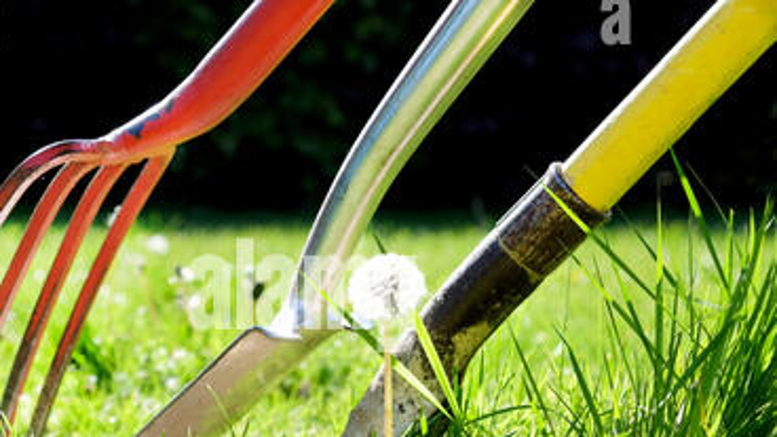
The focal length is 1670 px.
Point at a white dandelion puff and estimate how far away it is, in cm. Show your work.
Position in the image: (385, 288)
Endpoints: (351, 302), (421, 273)
Span in pixels = √((421 − 351)² + (302 − 273)²) = 76 px
Physical span ≈ 3.3 cm
Distance = focal length × physical span ÷ span in pixels = 1670 × 3.3 ÷ 76 = 72.5 cm
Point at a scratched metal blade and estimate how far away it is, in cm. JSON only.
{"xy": [203, 408], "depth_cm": 80.7}
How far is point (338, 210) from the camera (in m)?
0.771
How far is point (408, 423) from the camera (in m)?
0.782
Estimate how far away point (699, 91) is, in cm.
72.3
